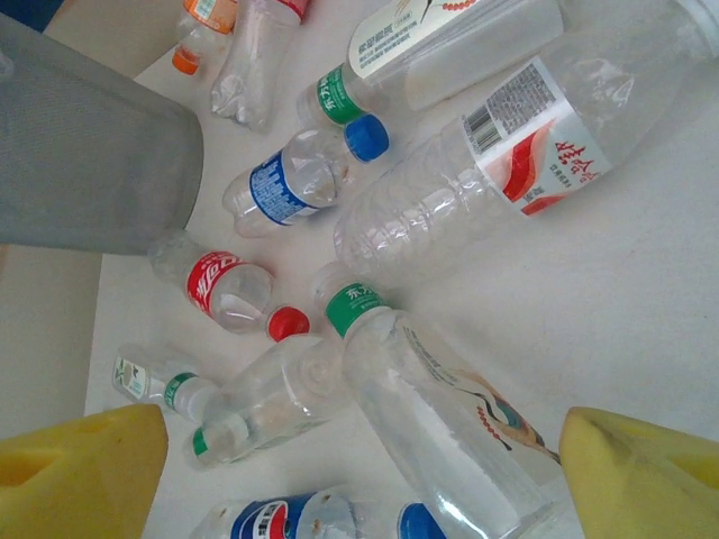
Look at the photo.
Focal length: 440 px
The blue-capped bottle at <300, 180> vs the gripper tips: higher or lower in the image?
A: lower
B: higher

B

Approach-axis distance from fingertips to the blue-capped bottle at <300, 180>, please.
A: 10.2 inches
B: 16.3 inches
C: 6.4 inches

A

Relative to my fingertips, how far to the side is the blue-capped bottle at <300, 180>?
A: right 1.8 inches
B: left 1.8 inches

B

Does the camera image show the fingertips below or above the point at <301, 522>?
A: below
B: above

B

